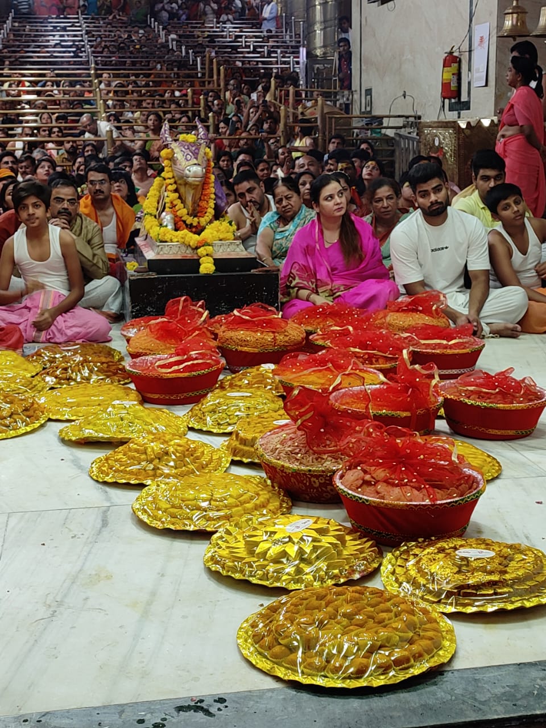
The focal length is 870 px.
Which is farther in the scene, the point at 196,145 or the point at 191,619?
the point at 196,145

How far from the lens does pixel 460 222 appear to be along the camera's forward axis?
4.45m

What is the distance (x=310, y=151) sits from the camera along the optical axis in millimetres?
8055

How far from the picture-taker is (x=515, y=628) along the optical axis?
1.78m

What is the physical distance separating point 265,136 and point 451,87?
223 centimetres

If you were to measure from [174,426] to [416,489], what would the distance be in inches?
44.2

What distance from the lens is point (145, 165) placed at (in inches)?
327

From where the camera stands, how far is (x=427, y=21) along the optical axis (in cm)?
1091

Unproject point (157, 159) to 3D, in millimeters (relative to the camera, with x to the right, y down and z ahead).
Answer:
(-1391, -2457, 10406)

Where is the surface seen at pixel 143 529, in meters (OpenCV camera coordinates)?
(-0.35, 0.44, 2.30)

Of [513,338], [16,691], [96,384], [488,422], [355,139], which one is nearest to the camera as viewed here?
[16,691]

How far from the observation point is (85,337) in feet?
14.5

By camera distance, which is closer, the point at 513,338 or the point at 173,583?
the point at 173,583

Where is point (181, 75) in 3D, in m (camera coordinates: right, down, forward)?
(-1.72, -5.44, 16.31)

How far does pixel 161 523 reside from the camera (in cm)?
226

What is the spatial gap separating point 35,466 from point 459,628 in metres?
1.54

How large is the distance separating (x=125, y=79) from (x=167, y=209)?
1116 cm

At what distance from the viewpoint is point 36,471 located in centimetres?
274

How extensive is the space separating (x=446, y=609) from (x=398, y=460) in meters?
0.43

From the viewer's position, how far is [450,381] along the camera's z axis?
303 cm

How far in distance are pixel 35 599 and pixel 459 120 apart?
282 inches

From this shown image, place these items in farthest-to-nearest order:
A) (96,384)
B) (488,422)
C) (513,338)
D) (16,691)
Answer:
(513,338) → (96,384) → (488,422) → (16,691)
